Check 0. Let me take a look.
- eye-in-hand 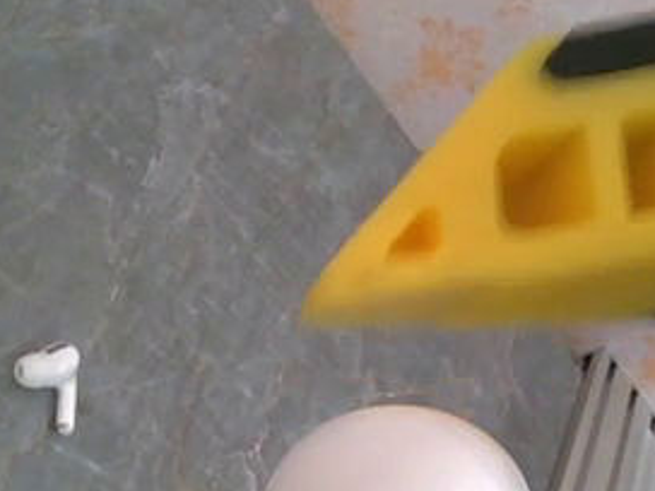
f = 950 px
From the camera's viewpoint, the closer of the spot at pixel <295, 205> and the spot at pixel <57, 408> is the spot at pixel <57, 408>.
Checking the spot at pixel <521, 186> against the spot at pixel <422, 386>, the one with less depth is the spot at pixel <521, 186>.
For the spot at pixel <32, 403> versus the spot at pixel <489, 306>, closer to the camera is the spot at pixel <489, 306>.
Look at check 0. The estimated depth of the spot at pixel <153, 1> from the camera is five hundred fourteen millimetres.
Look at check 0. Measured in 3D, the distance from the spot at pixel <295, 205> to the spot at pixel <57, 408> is two hundred five millimetres.
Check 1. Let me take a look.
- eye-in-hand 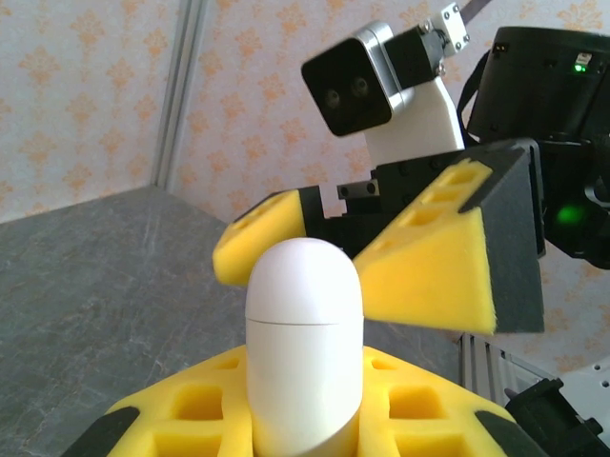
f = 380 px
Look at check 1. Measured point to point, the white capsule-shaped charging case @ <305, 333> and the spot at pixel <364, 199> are one hundred fifty-seven millimetres apart.
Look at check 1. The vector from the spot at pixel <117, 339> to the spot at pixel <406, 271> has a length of four hundred thirty-eight millimetres.
